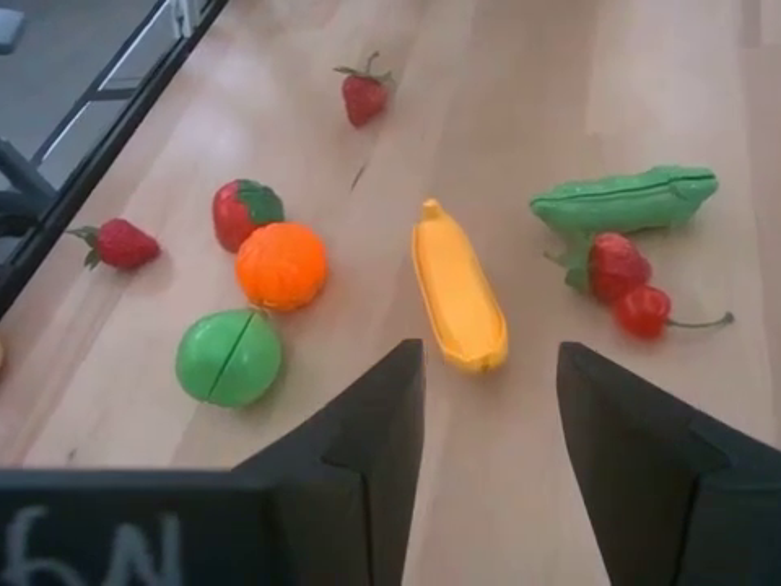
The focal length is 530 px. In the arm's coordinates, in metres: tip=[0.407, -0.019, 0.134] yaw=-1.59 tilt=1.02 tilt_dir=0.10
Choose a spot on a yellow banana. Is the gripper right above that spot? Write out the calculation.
Yellow banana: at (459, 290)
Spot straight below the gripper: (530, 538)
Gap right in the picture ≈ -0.021 m
Gap up in the picture ≈ 0.105 m
Picture right, in the arm's axes = (cos(yaw), sin(yaw)) = (cos(-1.59), sin(-1.59)) = (-0.019, -1.000)
Picture up, in the arm's axes = (-sin(yaw), cos(yaw)) = (1.000, -0.019)
Move = gap right * picture right + gap up * picture up = -0.021 * (-0.019, -1.000) + 0.105 * (1.000, -0.019) = (0.105, 0.019) m
Target = tip + move = (0.407, -0.019) + (0.105, 0.019) = (0.512, 0.000) m
Length of the move = sqrt(0.105^2 + 0.019^2) = 0.107 m
Lined up (within 0.02 m)? 0.107 >= 0.02, so no
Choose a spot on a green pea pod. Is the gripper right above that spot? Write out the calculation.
Green pea pod: at (623, 199)
Spot straight below the gripper: (530, 538)
Gap right in the picture ≈ 0.065 m
Gap up in the picture ≈ 0.151 m
Picture right, in the arm's axes = (cos(yaw), sin(yaw)) = (cos(-1.59), sin(-1.59)) = (-0.019, -1.000)
Picture up, in the arm's axes = (-sin(yaw), cos(yaw)) = (1.000, -0.019)
Move = gap right * picture right + gap up * picture up = 0.065 * (-0.019, -1.000) + 0.151 * (1.000, -0.019) = (0.150, -0.068) m
Target = tip + move = (0.407, -0.019) + (0.150, -0.068) = (0.557, -0.087) m
Length of the move = sqrt(0.150^2 + (-0.068)^2) = 0.165 m
Lined up (within 0.02 m)? 0.165 >= 0.02, so no
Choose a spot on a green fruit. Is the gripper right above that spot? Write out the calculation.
Green fruit: at (228, 358)
Spot straight below the gripper: (530, 538)
Gap right in the picture ≈ -0.132 m
Gap up in the picture ≈ 0.075 m
Picture right, in the arm's axes = (cos(yaw), sin(yaw)) = (cos(-1.59), sin(-1.59)) = (-0.019, -1.000)
Picture up, in the arm's axes = (-sin(yaw), cos(yaw)) = (1.000, -0.019)
Move = gap right * picture right + gap up * picture up = -0.132 * (-0.019, -1.000) + 0.075 * (1.000, -0.019) = (0.078, 0.131) m
Target = tip + move = (0.407, -0.019) + (0.078, 0.131) = (0.485, 0.112) m
Length of the move = sqrt(0.078^2 + 0.131^2) = 0.152 m
Lined up (within 0.02 m)? 0.152 >= 0.02, so no
